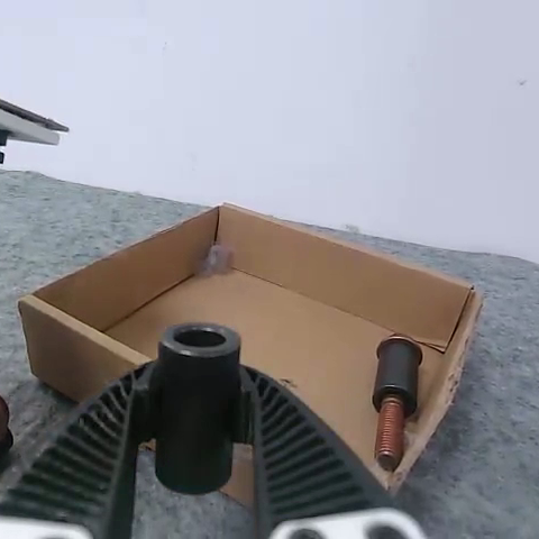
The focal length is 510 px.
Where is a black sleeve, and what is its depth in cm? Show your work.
Position in the image: (197, 404)
Endpoints: (149, 412), (244, 404)
Span in the image = √((244 - 149)² + (412 - 404)²) = 95 px
Physical span ≈ 2.2 cm
Depth = focal length × physical span / span in the image = 510 × 2.2 / 95 = 11.8 cm
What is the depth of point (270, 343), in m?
0.25
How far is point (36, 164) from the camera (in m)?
0.49
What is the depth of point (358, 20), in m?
0.35
